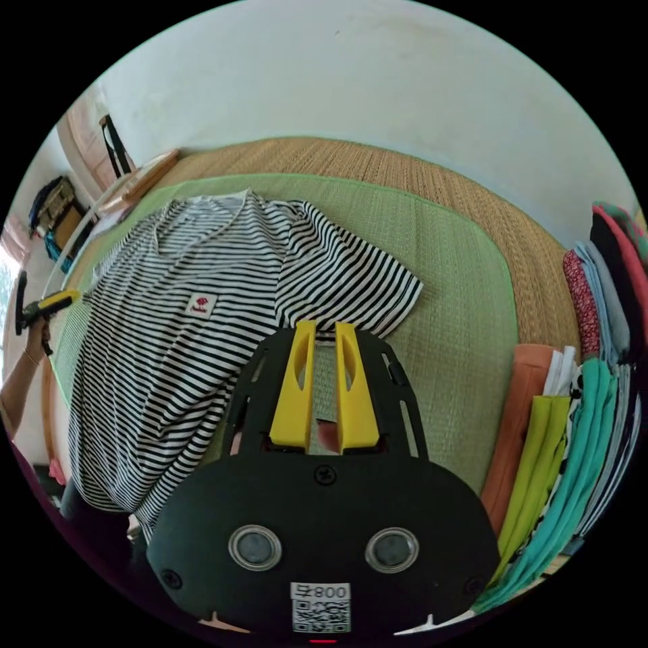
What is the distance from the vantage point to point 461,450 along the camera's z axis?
0.639 ft

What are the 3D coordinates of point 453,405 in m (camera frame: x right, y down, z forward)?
(0.178, 0.106, 0.217)

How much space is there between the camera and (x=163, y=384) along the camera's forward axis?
0.22 metres

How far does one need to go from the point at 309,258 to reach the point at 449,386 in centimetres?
28.2

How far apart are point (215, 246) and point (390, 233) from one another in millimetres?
329

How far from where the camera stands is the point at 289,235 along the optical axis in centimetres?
29.1

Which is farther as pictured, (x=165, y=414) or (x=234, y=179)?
(x=234, y=179)

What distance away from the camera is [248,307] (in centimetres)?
26.0

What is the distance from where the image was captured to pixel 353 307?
253 mm

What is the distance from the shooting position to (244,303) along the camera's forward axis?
0.26m

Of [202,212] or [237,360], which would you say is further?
[202,212]

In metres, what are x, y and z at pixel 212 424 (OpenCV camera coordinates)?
(-0.150, 0.125, 0.206)

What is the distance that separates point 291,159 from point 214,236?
35.0 cm

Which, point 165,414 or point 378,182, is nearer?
point 165,414

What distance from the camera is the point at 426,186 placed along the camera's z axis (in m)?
0.39

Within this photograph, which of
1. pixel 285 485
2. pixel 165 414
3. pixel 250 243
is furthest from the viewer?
pixel 250 243

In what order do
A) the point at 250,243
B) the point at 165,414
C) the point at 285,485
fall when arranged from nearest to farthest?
1. the point at 285,485
2. the point at 165,414
3. the point at 250,243

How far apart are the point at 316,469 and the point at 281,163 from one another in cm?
65.0

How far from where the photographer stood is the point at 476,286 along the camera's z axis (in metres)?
0.28

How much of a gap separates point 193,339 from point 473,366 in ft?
1.40

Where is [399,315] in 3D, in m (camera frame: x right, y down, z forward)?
(0.103, -0.019, 0.254)

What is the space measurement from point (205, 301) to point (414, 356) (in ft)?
1.07

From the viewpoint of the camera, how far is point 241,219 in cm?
32.5
